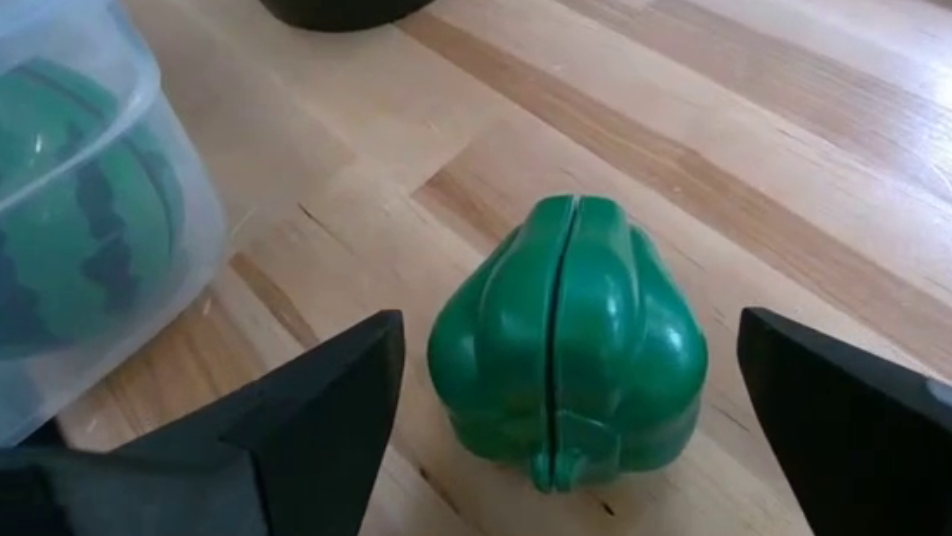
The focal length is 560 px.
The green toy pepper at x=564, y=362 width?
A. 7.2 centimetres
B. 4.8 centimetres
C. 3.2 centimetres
B
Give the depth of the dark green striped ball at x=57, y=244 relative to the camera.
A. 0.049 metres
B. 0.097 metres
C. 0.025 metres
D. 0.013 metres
B
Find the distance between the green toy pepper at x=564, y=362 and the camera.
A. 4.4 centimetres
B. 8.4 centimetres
B
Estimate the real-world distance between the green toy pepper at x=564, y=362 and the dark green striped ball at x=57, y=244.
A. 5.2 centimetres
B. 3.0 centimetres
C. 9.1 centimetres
C
